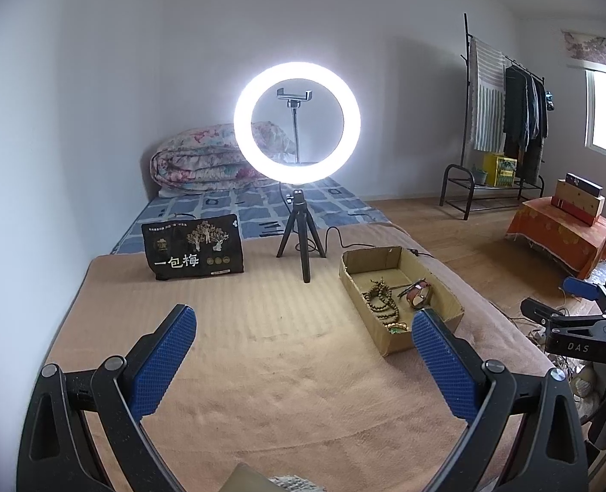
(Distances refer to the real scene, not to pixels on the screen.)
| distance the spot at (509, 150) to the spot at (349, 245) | 2.27m. |
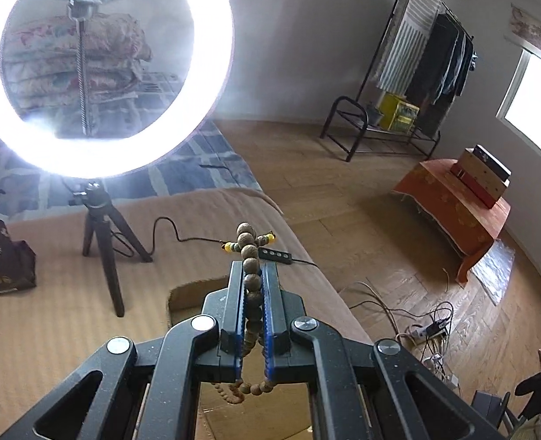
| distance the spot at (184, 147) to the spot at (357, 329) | 0.65m. |
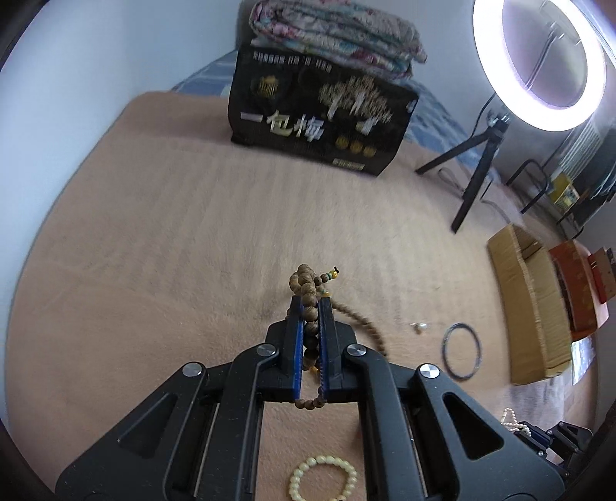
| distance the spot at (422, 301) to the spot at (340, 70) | 0.29m. |
